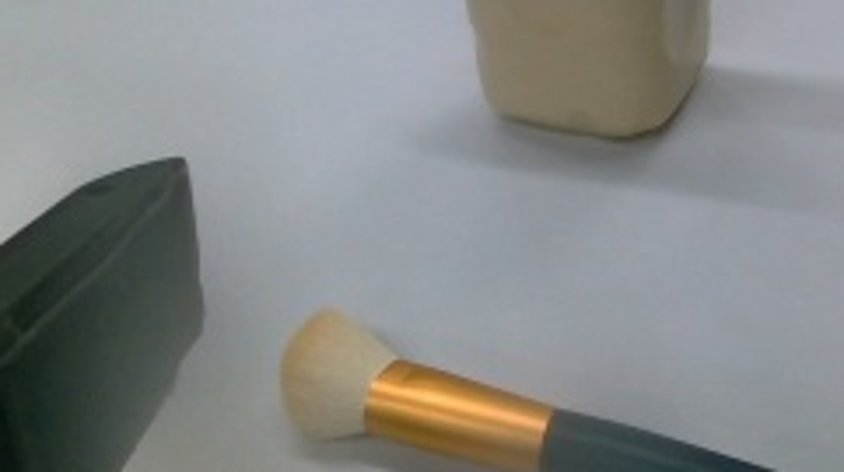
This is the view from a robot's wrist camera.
[request] Asked to hand over the left-hand one of the two as seen in the picture, which would you give, the gold ferrule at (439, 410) or the dark handle?
[reply] the gold ferrule
[request] If the robot turned its wrist camera as little as possible so that the dark handle just slipped out of view, would it turn left or right?
[reply] left
